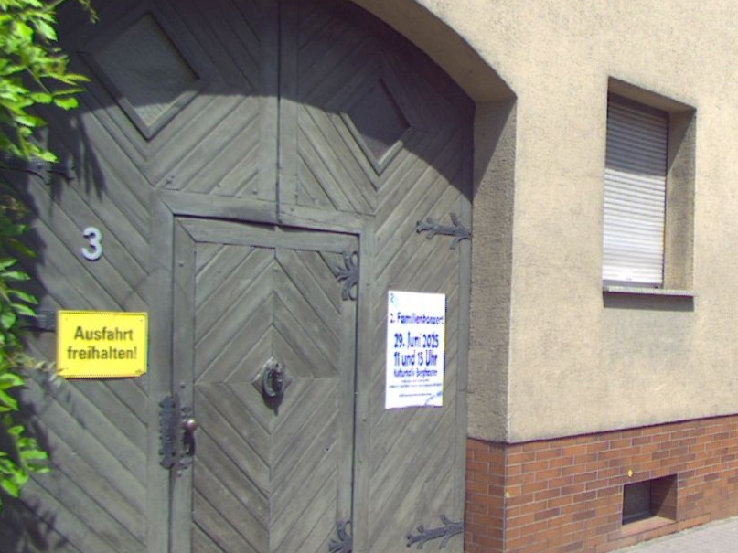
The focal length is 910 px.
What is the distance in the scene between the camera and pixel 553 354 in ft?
16.9

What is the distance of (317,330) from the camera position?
443 cm

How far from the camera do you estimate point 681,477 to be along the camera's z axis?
6.04 meters

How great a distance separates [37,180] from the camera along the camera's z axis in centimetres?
367

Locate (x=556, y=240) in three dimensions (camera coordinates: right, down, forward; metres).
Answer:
(1.08, -0.20, 5.17)

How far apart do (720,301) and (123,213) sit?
436cm

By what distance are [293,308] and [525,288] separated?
4.51 feet

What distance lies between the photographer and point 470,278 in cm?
514

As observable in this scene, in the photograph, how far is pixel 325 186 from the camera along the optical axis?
447cm

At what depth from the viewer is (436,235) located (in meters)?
4.96

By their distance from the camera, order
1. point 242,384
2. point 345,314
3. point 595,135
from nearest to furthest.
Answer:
point 242,384, point 345,314, point 595,135

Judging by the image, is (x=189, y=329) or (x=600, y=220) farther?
(x=600, y=220)

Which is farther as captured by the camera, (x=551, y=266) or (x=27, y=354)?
(x=551, y=266)

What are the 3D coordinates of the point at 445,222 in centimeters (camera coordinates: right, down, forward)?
(43, -29, 501)

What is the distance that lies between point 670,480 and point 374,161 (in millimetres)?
3171

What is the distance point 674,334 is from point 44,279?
13.3 ft

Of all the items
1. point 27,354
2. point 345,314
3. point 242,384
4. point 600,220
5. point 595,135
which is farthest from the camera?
point 600,220

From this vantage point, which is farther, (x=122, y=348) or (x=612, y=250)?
(x=612, y=250)

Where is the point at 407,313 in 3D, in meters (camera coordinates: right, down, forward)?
(0.22, 0.19, 4.86)

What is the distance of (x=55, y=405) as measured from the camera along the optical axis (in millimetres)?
3650

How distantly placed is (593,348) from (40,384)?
10.2ft

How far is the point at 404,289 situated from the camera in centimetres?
482

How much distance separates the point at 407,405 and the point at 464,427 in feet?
1.49
